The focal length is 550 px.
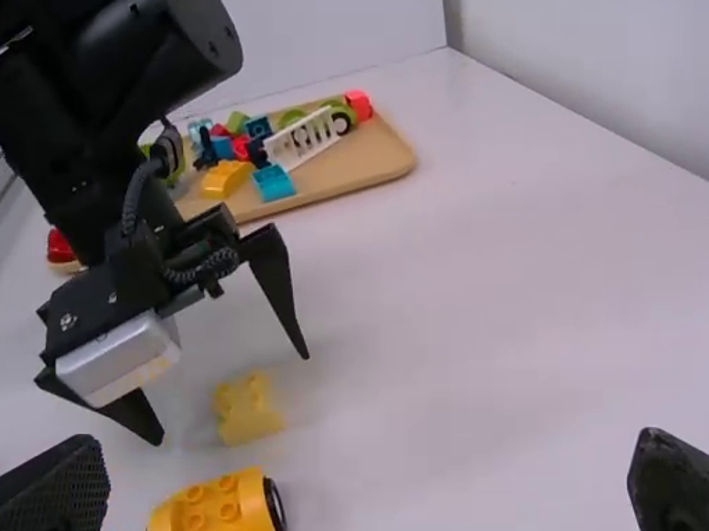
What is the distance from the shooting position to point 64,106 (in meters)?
0.251

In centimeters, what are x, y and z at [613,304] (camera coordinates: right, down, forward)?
(17.1, 2.6, 35.4)

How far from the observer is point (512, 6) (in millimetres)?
718

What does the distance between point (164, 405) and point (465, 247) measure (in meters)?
0.251

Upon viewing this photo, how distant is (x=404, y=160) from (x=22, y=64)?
15.20 inches

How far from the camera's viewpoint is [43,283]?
20.34 inches

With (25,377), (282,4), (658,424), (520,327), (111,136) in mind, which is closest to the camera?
(111,136)

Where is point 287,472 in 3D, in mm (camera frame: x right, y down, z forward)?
(-36, 113, 299)

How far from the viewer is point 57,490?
8.2 centimetres

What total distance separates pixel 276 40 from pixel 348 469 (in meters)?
0.714

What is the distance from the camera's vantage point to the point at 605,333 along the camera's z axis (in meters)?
0.335

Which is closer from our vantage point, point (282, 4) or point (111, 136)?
point (111, 136)

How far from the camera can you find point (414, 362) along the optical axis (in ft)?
1.137

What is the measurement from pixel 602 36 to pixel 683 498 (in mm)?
595

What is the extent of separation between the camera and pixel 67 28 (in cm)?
23.0

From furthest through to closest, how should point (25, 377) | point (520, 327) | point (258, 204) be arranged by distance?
1. point (258, 204)
2. point (25, 377)
3. point (520, 327)

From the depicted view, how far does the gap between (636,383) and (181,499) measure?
25.1 centimetres

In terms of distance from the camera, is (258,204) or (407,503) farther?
(258,204)

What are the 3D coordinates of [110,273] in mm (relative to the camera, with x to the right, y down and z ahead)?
(-106, 4, 238)

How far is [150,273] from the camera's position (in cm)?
22.8

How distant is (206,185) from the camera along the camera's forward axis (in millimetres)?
583

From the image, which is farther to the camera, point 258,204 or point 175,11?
point 258,204

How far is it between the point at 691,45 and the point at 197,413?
1.615ft
